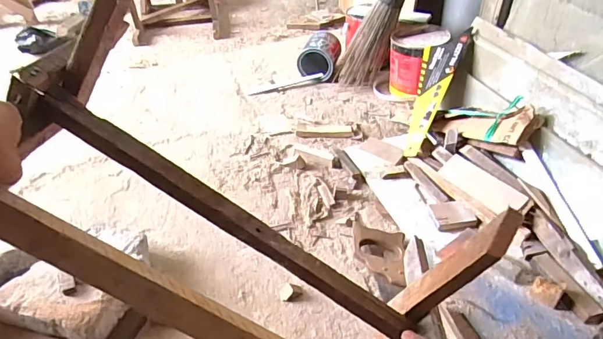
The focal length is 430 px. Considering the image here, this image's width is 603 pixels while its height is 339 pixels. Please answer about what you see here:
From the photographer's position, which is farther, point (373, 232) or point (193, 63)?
point (193, 63)

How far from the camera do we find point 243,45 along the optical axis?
162.8cm

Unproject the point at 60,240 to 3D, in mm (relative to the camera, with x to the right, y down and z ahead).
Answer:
(-203, 60, 367)

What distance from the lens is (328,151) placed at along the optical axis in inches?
40.70

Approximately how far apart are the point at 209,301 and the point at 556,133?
76.6cm

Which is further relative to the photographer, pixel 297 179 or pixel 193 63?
pixel 193 63

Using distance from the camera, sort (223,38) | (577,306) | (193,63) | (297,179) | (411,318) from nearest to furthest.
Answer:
(411,318), (577,306), (297,179), (193,63), (223,38)

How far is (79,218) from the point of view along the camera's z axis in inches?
35.80

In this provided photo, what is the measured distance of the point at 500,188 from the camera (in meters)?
0.830

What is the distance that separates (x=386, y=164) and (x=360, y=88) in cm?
36.3

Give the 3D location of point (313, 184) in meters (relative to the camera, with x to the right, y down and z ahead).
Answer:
(0.026, 0.033, 0.952)

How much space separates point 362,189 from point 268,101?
0.442m

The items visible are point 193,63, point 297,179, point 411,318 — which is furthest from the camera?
point 193,63

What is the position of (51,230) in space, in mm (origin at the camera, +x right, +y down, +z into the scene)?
(-210, 52, 365)

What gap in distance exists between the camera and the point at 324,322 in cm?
70.7

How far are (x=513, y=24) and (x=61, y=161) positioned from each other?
1.126 m

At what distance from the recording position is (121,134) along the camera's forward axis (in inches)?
17.88

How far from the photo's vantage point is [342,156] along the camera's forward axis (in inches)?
39.47

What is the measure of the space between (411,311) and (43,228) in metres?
0.423

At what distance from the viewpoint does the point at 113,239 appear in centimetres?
77.3

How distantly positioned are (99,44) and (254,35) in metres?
1.331

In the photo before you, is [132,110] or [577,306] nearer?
[577,306]

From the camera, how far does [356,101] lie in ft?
3.995
